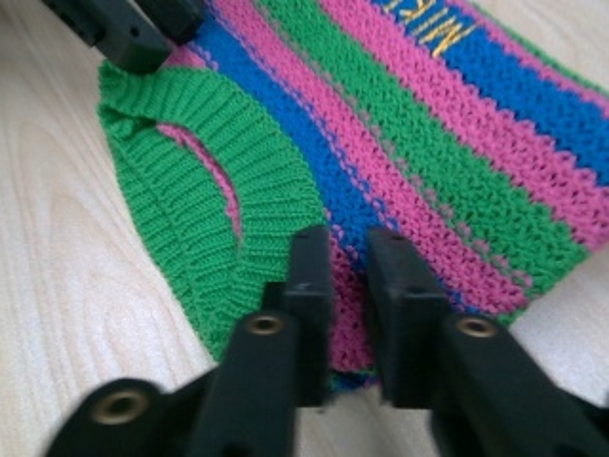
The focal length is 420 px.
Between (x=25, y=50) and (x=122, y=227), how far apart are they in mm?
114

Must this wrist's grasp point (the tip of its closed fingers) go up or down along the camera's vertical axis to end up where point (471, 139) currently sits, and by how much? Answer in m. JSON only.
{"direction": "up", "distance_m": 0.028}

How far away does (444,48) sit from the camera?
0.112 m

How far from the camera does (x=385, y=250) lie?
8.4cm

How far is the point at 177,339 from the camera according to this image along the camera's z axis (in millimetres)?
120

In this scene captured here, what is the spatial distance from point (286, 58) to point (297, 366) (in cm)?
11.6

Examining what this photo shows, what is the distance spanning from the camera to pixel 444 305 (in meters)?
0.068

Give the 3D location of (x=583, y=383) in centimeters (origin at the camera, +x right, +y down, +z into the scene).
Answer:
(7.0, 3.9, 10.3)

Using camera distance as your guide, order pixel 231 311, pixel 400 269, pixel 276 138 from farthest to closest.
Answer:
pixel 276 138 > pixel 231 311 > pixel 400 269

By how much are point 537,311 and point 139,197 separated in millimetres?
126

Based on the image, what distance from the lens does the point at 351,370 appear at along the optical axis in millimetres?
98

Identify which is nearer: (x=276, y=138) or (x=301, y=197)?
(x=301, y=197)

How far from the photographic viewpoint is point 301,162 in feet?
0.370

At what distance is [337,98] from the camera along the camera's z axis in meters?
0.134

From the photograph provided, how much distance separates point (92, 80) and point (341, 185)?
129 millimetres

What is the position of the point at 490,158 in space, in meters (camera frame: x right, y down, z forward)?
(0.043, -0.016, 0.096)

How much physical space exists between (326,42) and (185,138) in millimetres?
58

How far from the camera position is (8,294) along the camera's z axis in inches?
5.26

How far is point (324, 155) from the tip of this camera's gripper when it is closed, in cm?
2.7

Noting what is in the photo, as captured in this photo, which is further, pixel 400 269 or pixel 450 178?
pixel 450 178

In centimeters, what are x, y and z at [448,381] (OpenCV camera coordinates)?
(2.2, 2.4, 6.3)

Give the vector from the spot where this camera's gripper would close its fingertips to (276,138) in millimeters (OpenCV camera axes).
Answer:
(-17, -35, 16)

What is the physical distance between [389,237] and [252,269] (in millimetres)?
33

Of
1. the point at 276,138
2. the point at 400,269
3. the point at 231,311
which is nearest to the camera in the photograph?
the point at 400,269

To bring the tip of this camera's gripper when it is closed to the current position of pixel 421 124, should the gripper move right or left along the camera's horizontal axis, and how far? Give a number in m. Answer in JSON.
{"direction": "right", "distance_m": 0.024}

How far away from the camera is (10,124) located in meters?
0.167
